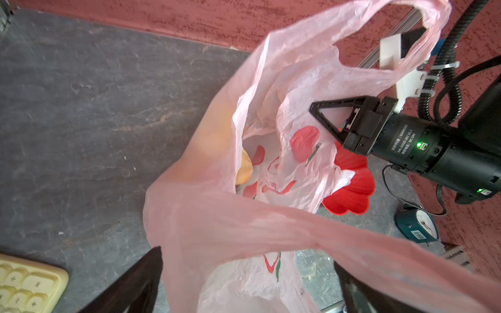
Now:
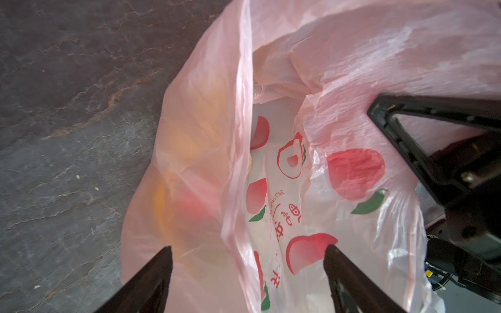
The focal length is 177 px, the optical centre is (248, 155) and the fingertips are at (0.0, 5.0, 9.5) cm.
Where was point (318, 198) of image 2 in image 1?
[287, 168]
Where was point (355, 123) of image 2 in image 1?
[304, 116]
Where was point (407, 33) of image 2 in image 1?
[318, 71]
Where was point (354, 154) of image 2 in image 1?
[305, 129]
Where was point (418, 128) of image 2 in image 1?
[329, 114]
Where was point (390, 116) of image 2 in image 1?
[318, 110]
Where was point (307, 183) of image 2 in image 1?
[281, 161]
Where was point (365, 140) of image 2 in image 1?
[309, 123]
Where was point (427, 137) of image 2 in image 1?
[334, 117]
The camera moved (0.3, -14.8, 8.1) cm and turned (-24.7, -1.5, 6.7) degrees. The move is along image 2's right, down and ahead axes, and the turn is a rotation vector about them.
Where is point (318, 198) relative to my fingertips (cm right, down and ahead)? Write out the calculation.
Match in image 1: (287, 168)
Lens distortion: small
With the camera's turn undone = (287, 168) rotated by (24.7, 1.5, -6.7) degrees = (292, 83)
Disparity in y = 83 - 198 = -115 px
Pixels from centre = 83 - 155 = -72 px
Depth = (focal length * move down - pixels from centre * move ahead) / disparity = (177 * (-14.8) - (-72) * 8.1) / (-115) = (-2619.6 - (-583.2)) / (-115) = -2036.4 / (-115) = 17.7 cm
Right of the camera ~ 7.1 cm
Down from the camera ~ 4.1 cm
Offset = (right, down, depth) - fingertips = (7.1, 4.1, 17.7) - (0.0, 5.0, 9.5) = (7.1, -0.9, 8.2) cm
Between the fingers? no
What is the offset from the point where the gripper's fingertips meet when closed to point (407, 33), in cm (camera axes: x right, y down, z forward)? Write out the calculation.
Match in image 1: (318, 71)
Lens distortion: small, but non-square pixels can throw off triangulation
Estimated depth ~ 9.7 cm
Right of the camera ~ 8.7 cm
Down from the camera ~ -6.3 cm
Offset = (right, down, depth) - fingertips = (8.7, -6.3, 9.7) - (0.0, 5.0, 9.5) = (8.7, -11.3, 0.2) cm
Between the fingers? no
